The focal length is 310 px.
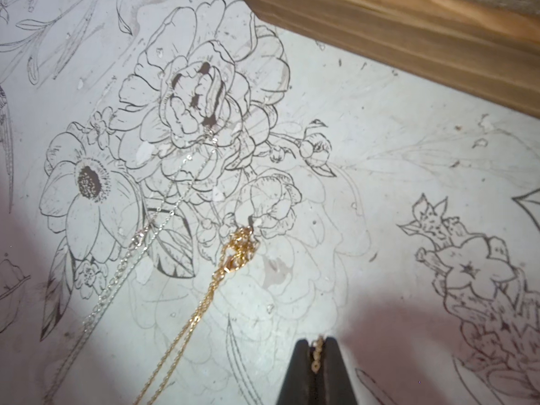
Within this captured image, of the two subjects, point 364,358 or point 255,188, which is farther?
point 255,188

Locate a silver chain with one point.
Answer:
(124,269)

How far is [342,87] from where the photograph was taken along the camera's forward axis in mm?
126

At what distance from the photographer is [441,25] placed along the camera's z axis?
77 mm

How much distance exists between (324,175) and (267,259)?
40 mm

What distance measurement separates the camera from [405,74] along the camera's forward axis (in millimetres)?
113

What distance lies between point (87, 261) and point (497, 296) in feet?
0.634

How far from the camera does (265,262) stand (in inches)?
5.22

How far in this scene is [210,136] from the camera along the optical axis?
157 mm

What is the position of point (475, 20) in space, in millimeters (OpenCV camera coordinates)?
(53, -43, 70)

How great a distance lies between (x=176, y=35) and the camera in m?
0.179

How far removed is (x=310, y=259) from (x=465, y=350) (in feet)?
0.194

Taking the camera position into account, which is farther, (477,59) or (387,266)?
(387,266)

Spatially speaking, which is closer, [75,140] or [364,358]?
[364,358]

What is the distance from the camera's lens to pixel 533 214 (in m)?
0.088

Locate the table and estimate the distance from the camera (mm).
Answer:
(407, 326), 103 mm

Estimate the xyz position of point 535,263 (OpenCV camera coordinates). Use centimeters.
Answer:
(8.2, 1.8, 8.6)

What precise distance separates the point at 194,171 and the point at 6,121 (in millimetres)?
183

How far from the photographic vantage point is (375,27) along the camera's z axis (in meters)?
0.096
